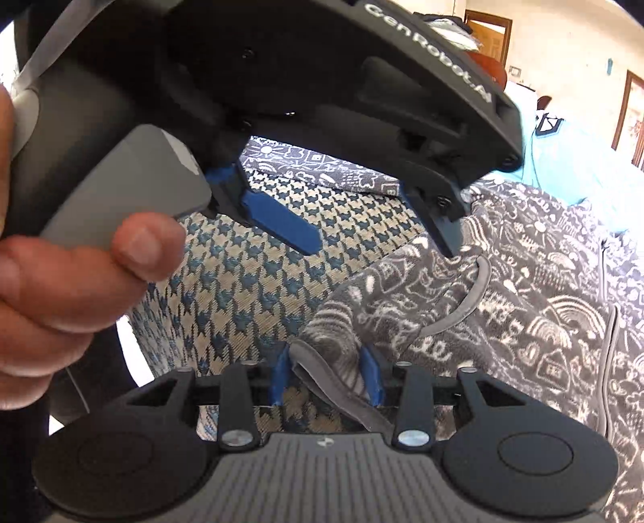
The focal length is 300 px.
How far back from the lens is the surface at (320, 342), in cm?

Around 15 centimeters

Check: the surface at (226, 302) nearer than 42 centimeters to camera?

Yep

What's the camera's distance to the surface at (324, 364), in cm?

Around 14 centimeters

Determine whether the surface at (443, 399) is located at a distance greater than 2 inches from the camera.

Yep

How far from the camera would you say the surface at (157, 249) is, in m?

Around 0.06 meters

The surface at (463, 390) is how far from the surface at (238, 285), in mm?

Around 179 millimeters

